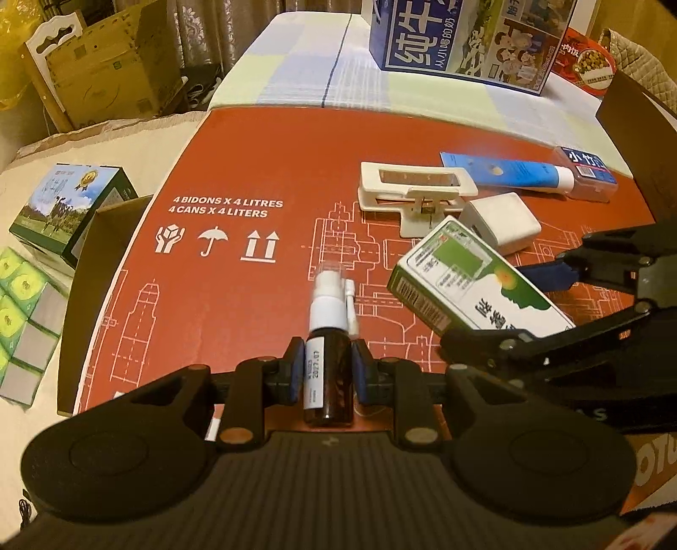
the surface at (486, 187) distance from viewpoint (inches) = 9.8
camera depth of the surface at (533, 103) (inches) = 14.0
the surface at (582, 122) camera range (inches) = 13.9
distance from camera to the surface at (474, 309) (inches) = 6.1
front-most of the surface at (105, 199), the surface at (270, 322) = surface at (270, 322)
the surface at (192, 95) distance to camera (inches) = 44.4
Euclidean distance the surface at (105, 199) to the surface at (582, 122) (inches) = 33.0
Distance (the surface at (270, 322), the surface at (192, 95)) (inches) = 53.1
